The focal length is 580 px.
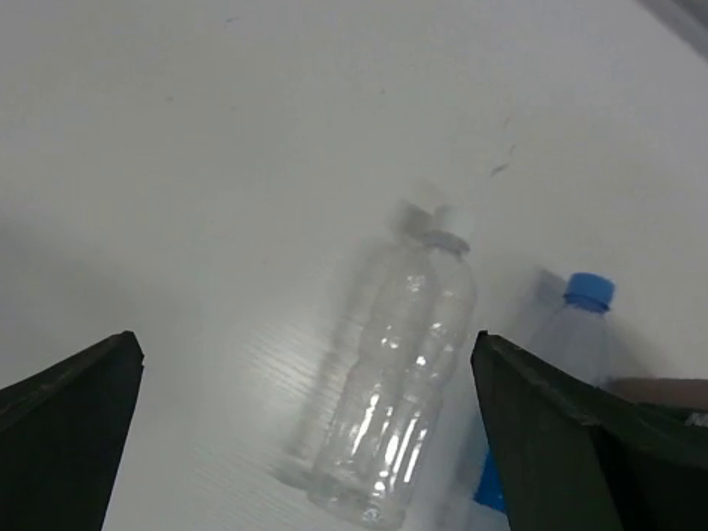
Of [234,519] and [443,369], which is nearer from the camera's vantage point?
[234,519]

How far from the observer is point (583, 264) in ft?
1.541

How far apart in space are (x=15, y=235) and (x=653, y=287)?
477 mm

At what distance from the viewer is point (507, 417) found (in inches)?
4.90

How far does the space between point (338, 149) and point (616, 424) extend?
0.345 meters

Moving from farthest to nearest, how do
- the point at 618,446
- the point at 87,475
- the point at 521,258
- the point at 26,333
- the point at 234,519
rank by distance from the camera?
1. the point at 521,258
2. the point at 234,519
3. the point at 26,333
4. the point at 87,475
5. the point at 618,446

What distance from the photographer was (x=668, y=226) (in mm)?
502

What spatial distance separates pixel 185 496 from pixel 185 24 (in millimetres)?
305

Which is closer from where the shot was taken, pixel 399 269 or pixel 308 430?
pixel 308 430

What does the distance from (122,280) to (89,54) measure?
0.476 ft

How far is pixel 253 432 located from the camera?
0.372 meters

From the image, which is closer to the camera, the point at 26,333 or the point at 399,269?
the point at 26,333

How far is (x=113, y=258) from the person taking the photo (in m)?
0.355

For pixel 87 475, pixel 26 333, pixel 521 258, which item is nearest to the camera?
pixel 87 475

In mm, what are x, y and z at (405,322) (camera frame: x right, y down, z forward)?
(36, 40, 413)

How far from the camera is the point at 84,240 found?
13.78 inches

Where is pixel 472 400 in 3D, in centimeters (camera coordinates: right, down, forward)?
(8.6, 9.9, 42.6)

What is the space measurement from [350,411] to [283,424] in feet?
0.152

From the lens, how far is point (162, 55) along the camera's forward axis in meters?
0.377

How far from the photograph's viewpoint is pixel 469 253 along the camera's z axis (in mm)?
438

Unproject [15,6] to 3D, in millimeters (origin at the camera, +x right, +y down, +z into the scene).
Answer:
(-209, -160, 351)

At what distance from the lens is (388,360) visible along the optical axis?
40.6 centimetres

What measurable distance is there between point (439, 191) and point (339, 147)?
0.267 feet
